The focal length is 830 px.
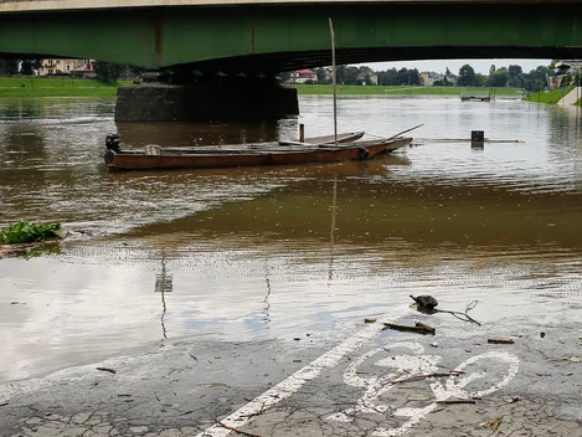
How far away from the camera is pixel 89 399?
19.5ft

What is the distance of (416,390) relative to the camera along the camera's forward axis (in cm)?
594

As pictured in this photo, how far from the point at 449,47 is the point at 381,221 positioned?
83.6ft

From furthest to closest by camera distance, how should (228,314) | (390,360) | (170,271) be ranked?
(170,271) → (228,314) → (390,360)

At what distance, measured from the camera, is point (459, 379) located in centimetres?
617

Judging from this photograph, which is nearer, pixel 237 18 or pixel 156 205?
pixel 156 205

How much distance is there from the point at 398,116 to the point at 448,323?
61137mm

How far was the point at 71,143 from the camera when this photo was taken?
34.5 meters

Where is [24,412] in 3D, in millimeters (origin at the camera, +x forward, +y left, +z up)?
(5729, 1758, -1276)

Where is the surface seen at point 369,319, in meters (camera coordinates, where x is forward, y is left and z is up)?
(7.98, -0.76, -0.96)

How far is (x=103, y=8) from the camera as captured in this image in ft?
133

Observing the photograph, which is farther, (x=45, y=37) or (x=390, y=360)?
(x=45, y=37)

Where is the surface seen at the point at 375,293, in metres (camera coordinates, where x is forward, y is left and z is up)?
(9.26, -0.95, -0.83)

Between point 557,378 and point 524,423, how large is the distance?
1.02 meters

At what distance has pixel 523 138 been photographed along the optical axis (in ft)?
131

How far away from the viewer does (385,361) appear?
21.8ft

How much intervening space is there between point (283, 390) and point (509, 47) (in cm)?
3446

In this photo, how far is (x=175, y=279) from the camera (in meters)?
10.1

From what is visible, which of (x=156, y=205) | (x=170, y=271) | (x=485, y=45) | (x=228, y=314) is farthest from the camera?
(x=485, y=45)

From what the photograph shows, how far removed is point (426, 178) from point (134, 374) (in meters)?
16.9

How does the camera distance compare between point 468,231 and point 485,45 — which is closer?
point 468,231

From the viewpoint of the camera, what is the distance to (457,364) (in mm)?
6538

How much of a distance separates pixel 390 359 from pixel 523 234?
751cm
